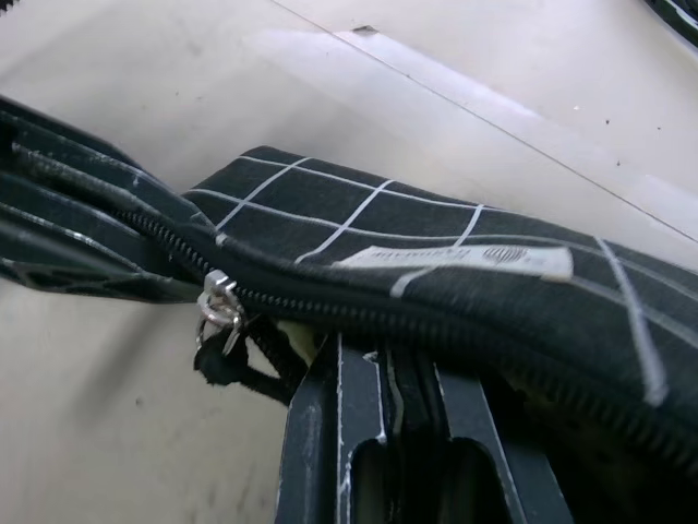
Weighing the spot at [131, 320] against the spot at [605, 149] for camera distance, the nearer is the spot at [131, 320].
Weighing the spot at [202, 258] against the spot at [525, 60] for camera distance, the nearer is the spot at [202, 258].
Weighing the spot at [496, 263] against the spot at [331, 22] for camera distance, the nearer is the spot at [496, 263].
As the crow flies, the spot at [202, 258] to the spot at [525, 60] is 8.9 in.
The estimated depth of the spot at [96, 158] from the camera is 3.3 in.
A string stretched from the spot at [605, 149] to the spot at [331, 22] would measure 6.5 in.
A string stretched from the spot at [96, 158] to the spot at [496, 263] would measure 3.1 in.
